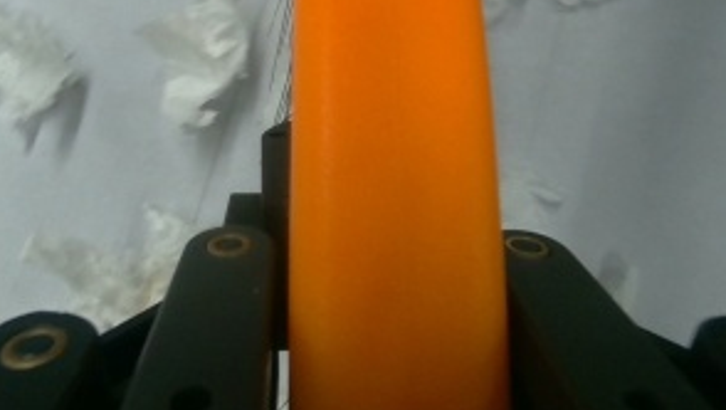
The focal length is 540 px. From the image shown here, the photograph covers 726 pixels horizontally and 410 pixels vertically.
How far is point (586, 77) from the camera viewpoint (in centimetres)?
17.1

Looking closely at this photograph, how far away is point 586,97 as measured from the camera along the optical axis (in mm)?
170

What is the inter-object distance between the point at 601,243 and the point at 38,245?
172 millimetres

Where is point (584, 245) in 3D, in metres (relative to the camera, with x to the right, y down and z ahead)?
(0.064, 0.012, 0.163)

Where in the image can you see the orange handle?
(391, 228)

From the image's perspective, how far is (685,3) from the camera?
0.175 m

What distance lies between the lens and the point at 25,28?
16.9cm

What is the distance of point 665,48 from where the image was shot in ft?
0.567

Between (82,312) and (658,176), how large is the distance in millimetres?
178

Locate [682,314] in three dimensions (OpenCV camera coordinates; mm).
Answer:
(90, 31, 161)

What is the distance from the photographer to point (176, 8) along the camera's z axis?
172 millimetres

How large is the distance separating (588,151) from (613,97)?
0.74 inches

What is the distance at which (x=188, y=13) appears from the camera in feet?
0.563

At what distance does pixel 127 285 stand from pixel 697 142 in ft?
0.577

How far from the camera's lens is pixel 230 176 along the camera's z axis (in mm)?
165
